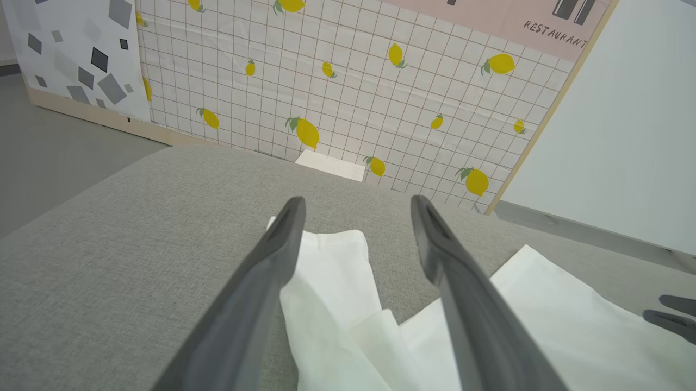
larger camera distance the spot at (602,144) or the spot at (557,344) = The spot at (602,144)
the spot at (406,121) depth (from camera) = 81.3 centimeters
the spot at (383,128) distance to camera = 83.4 centimeters
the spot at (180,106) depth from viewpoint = 89.1 centimeters
